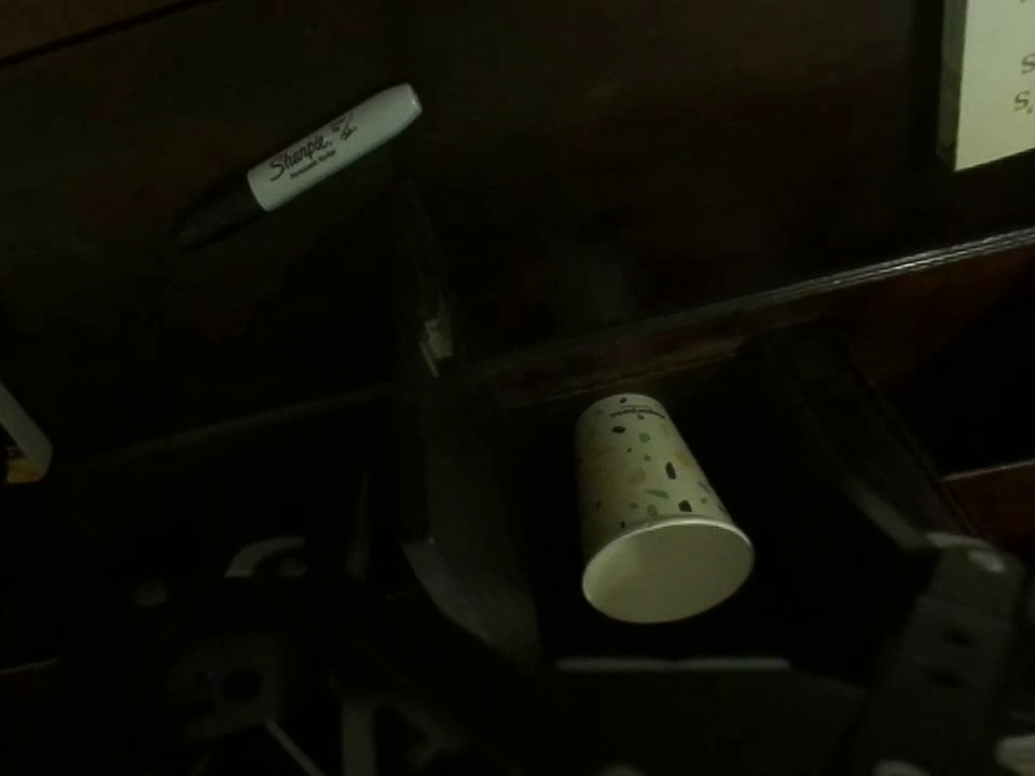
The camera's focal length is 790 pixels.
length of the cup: 12 cm
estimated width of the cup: 7 cm
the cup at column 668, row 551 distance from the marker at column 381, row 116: 25 cm
